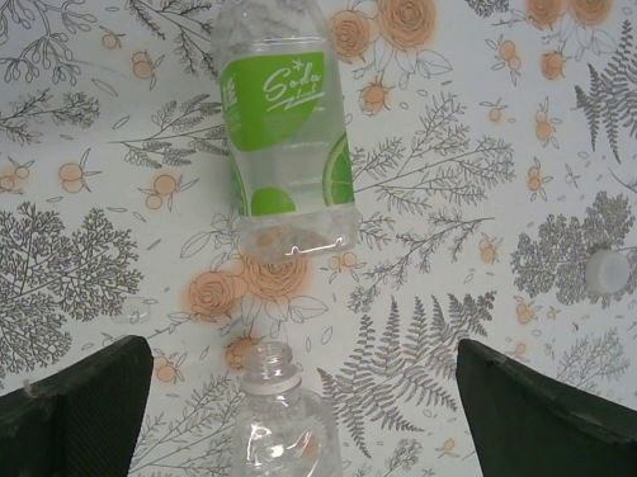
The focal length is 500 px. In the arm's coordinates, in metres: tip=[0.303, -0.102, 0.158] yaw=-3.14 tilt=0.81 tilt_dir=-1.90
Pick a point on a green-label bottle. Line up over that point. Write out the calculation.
Green-label bottle: pixel (283, 119)
Where the gripper would land: (222, 289)
Error right in the image ≈ 0.020 m
Error up in the image ≈ 0.086 m
Image right, in the arm's axes = (cos(yaw), sin(yaw)) = (cos(-3.14), sin(-3.14)) = (-1.000, -0.002)
Image up, in the arm's axes = (-sin(yaw), cos(yaw)) = (0.002, -1.000)
Move = error right × image right + error up × image up = 0.020 × (-1.000, -0.002) + 0.086 × (0.002, -1.000) = (-0.020, -0.086) m
Goal = tip + move = (0.303, -0.102) + (-0.020, -0.086) = (0.283, -0.188) m
Length of the move = √((-0.020)² + (-0.086)²) = 0.088 m
Lined up before moving (within 0.02 m)? 0.088 ≥ 0.02, so no
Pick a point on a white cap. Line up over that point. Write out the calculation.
White cap: pixel (607, 272)
Where the gripper would land: (222, 289)
Error right in the image ≈ 0.286 m
Error up in the image ≈ 0.003 m
Image right, in the arm's axes = (cos(yaw), sin(yaw)) = (cos(-3.14), sin(-3.14)) = (-1.000, -0.002)
Image up, in the arm's axes = (-sin(yaw), cos(yaw)) = (0.002, -1.000)
Move = error right × image right + error up × image up = 0.286 × (-1.000, -0.002) + 0.003 × (0.002, -1.000) = (-0.286, -0.004) m
Goal = tip + move = (0.303, -0.102) + (-0.286, -0.004) = (0.017, -0.106) m
Length of the move = √((-0.286)² + (-0.004)²) = 0.286 m
Lined up before moving (within 0.02 m)? 0.286 ≥ 0.02, so no
